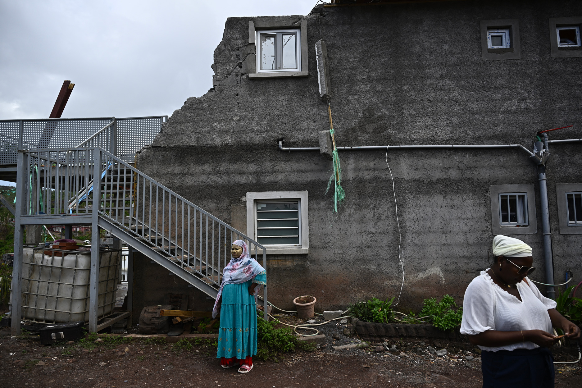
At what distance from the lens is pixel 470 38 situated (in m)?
7.12

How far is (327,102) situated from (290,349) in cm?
456

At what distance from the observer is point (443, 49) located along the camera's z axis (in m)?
7.13

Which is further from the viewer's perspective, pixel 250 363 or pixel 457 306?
pixel 457 306

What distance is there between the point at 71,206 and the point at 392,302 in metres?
5.91

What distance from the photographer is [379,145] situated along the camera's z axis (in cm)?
697

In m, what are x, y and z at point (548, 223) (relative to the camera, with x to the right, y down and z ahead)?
(4.74, 0.55, 6.59)

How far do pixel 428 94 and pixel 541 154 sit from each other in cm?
232

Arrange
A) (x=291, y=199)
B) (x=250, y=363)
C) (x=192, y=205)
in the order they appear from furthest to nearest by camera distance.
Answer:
(x=291, y=199)
(x=192, y=205)
(x=250, y=363)

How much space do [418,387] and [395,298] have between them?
8.15 feet

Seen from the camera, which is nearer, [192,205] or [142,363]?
[142,363]

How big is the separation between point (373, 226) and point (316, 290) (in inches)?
63.8

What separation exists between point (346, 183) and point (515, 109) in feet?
11.8

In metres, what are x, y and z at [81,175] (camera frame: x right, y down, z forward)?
(-3.56, -0.31, 6.08)

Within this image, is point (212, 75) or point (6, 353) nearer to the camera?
point (6, 353)

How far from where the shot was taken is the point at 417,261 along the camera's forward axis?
6770 mm

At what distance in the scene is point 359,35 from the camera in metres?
7.20

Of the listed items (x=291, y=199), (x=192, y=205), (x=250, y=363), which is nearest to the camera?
(x=250, y=363)

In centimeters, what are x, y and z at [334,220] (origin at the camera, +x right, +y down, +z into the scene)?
(84, 51, 688)

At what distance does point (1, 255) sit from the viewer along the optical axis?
11.8m

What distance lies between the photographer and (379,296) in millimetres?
6695

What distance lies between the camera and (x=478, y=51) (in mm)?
7090

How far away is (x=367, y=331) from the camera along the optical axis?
5.74 metres
